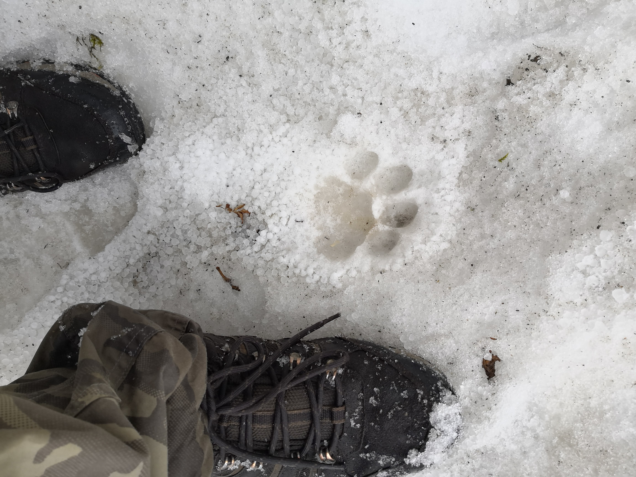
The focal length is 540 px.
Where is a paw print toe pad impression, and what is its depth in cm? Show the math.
Pixel: (399, 214)
Edge pixels: (380, 221), (417, 208)
Span in the image = √((417 - 380)² + (221 - 208)²) = 39 px
Actual span ≈ 3.4 cm
Distance from the camera = focal length × actual span / span in the image = 540 × 3.4 / 39 = 47.1 cm
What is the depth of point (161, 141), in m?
0.46
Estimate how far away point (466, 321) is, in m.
0.45
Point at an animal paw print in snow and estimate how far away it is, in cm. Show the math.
Pixel: (359, 206)
Edge pixels: (325, 255), (398, 165)
Span in the image = √((398 - 325)² + (255 - 165)²) = 116 px
Actual span ≈ 10.0 cm
Distance from the camera = focal length × actual span / span in the image = 540 × 10.0 / 116 = 46.6 cm
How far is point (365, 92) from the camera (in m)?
0.45
